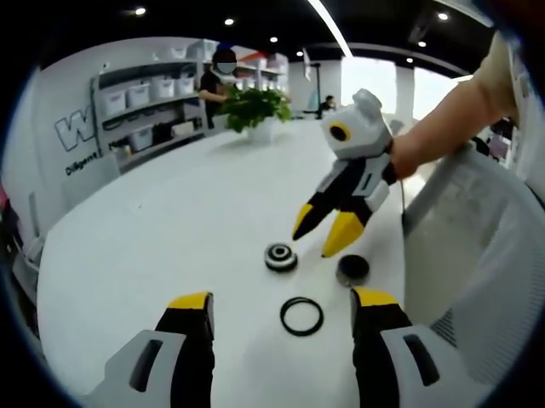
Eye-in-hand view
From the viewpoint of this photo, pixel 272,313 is 17.3 cm away.
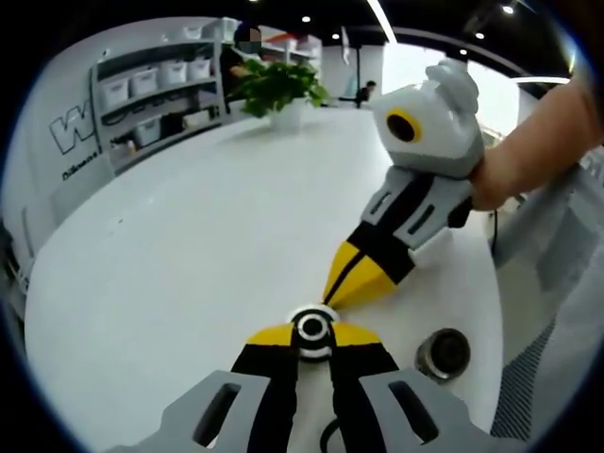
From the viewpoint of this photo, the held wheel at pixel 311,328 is 11.2 cm away.
